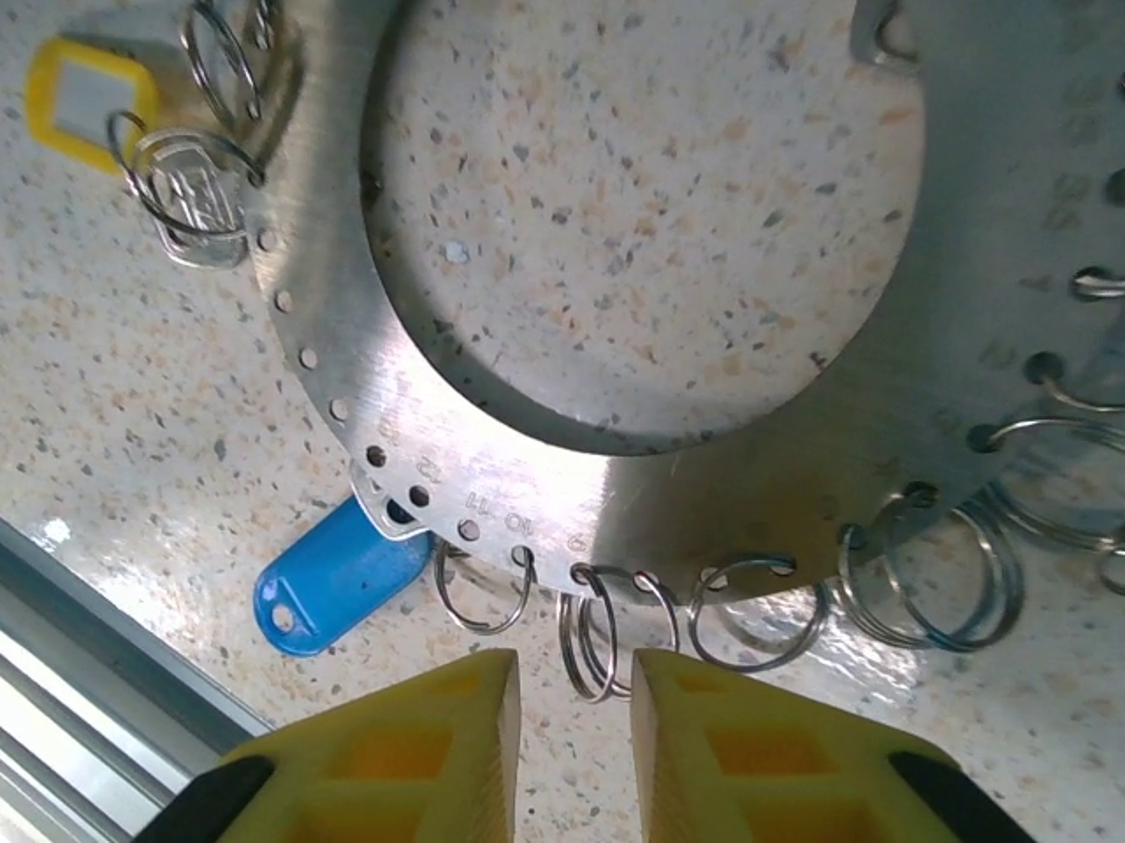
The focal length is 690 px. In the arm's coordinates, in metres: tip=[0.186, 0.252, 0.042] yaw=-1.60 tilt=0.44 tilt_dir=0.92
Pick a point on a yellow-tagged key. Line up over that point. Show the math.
Yellow-tagged key: pixel (79, 92)
Going straight down, the gripper lands at: (635, 591)
Gap right in the picture ≈ -0.112 m
Gap up in the picture ≈ 0.092 m
Picture right, in the arm's axes = (cos(yaw), sin(yaw)) = (cos(-1.60), sin(-1.60)) = (-0.029, -1.000)
Picture up, in the arm's axes = (-sin(yaw), cos(yaw)) = (1.000, -0.029)
Move = gap right × picture right + gap up × picture up = -0.112 × (-0.029, -1.000) + 0.092 × (1.000, -0.029) = (0.095, 0.109) m
New position = tip + move = (0.186, 0.252) + (0.095, 0.109) = (0.281, 0.361) m
Length of the move = √(0.095² + 0.109²) = 0.145 m
Lined up before moving (within 0.02 m)? 0.145 ≥ 0.02, so no
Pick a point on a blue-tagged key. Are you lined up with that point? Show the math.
Blue-tagged key: pixel (343, 576)
Going straight down, the gripper lands at: (635, 591)
Gap right in the picture ≈ -0.060 m
Gap up in the picture ≈ -0.005 m (as if seen from straight overhead; perspective puts the point's pixel above the landing spot)
Picture right, in the arm's axes = (cos(yaw), sin(yaw)) = (cos(-1.60), sin(-1.60)) = (-0.029, -1.000)
Picture up, in the arm's axes = (-sin(yaw), cos(yaw)) = (1.000, -0.029)
Move = gap right × picture right + gap up × picture up = -0.060 × (-0.029, -1.000) + (-0.005) × (1.000, -0.029) = (-0.003, 0.060) m
New position = tip + move = (0.186, 0.252) + (-0.003, 0.060) = (0.183, 0.312) m
Length of the move = √((-0.003)² + 0.060²) = 0.060 m
Lined up (within 0.02 m)? 0.060 ≥ 0.02, so no
